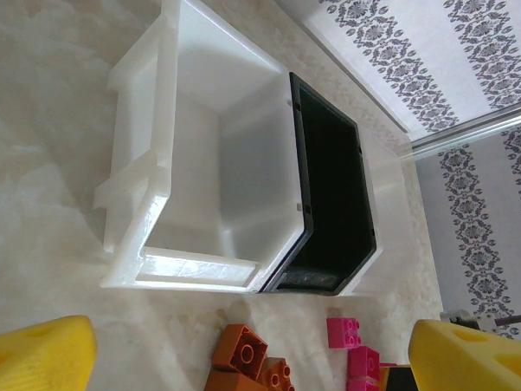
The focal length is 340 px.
(1) From the camera's view, which side of the pink lego @ (343, 335), left or right, is nearer to the gripper?
Solution: Left
(2) Would shifting the gripper to the left, as the camera sees it, shrink its sideways misalignment with the pink lego @ (343, 335)?
Solution: No
